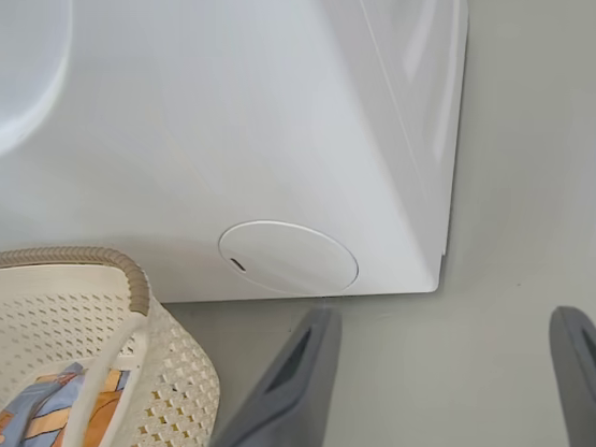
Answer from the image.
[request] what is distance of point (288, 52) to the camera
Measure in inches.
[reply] 10.2 in.
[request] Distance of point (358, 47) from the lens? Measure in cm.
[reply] 27.9 cm.
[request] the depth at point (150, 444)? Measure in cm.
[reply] 36.9 cm.
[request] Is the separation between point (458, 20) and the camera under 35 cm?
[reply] No.
